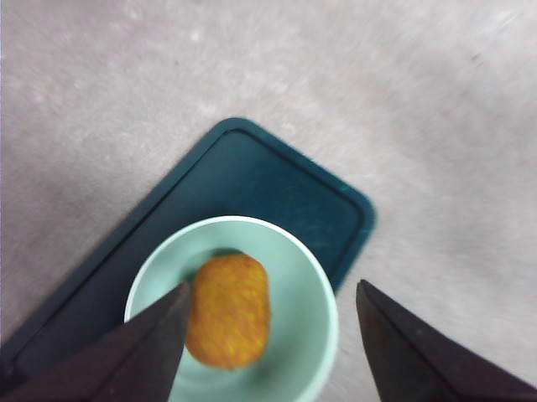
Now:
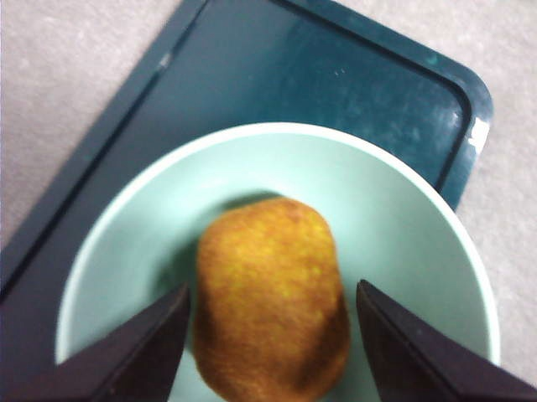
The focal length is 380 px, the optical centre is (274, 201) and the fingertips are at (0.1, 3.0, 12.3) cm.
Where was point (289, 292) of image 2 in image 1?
[238, 301]
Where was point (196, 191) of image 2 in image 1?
[199, 244]
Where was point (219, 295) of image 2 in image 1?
[203, 298]
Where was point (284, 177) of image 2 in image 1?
[246, 244]
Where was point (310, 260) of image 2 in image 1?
[252, 287]
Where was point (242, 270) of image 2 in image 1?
[216, 286]
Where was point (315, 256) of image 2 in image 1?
[255, 286]
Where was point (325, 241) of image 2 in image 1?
[262, 279]
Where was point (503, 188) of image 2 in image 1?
[379, 268]
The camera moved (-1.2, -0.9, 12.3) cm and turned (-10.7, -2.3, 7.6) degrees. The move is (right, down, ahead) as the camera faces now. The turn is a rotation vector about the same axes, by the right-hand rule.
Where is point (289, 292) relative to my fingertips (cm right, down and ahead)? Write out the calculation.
Same point in image 1: (238, 301)
Lens distortion: small
Without the rotation = (238, 301) rotated by (10.7, 2.3, -7.6) degrees = (263, 231)
Shift in y = 231 - 292 = -61 px
Pixels from centre = 231 - 201 = 30 px
Depth = (focal length · move down - pixels from centre · move ahead) / shift = (380 · (-0.9) - 30 · 12.3) / (-61) = (-342 - 369) / (-61) = -711 / (-61) = 11.7 cm
Right of the camera = (x - centre x) · depth / focal length = (289 - 274) · 11.7 / 380 = 0.5 cm
Down from the camera = (y - centre y) · depth / focal length = (292 - 201) · 11.7 / 380 = 2.8 cm
Offset = (right, down, depth) - fingertips = (0.5, 2.8, 11.7) - (0.1, 3.0, 12.3) = (0.4, -0.2, -0.6) cm
Is that point where the fingertips would close? yes
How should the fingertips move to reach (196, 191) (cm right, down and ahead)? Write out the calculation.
Same point in image 1: (199, 244)
Lens distortion: small, but there's too little parallax to triangulate reliably
Depth ≈ 13.4 cm
Right of the camera = (x - centre x) · depth / focal length = (196 - 274) · 13.4 / 380 = -2.8 cm
Down from the camera = (y - centre y) · depth / focal length = (191 - 201) · 13.4 / 380 = -0.4 cm
Offset = (right, down, depth) - fingertips = (-2.8, -0.4, 13.4) - (0.1, 3.0, 12.3) = (-2.9, -3.4, 1.1) cm
Is that point where the fingertips would close? no
